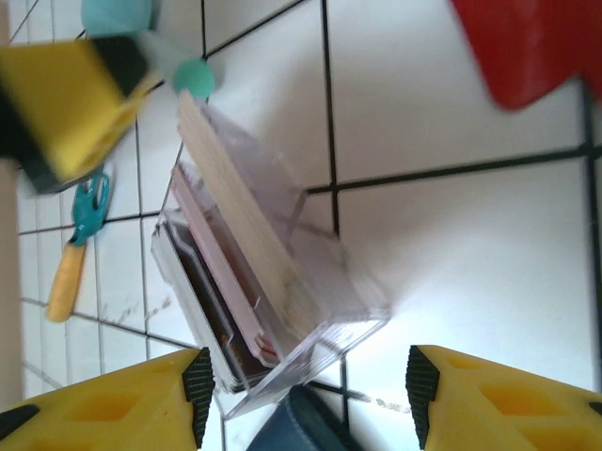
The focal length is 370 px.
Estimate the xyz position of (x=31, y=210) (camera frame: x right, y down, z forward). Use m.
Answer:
(-0.385, -0.027, 0.526)

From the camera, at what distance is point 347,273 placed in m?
0.157

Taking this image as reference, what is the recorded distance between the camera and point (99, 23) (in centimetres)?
30.8

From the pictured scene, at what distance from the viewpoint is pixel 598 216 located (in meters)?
0.115

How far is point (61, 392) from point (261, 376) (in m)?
0.089

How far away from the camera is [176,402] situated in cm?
7.1

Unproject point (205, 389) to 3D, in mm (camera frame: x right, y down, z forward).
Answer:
(-23, 39, 90)

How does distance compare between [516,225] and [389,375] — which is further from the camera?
[389,375]

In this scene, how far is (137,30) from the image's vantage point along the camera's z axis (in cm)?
28.7

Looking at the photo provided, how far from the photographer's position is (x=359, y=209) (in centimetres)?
17.2

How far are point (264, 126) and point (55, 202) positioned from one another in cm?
37.6

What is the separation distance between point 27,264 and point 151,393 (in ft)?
1.994

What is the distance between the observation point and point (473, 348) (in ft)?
0.462

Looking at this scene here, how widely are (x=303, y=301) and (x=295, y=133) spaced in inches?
4.53

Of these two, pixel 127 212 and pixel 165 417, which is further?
pixel 127 212

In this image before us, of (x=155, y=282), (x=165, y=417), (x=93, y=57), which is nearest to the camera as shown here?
(x=165, y=417)

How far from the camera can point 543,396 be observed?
6.5 centimetres
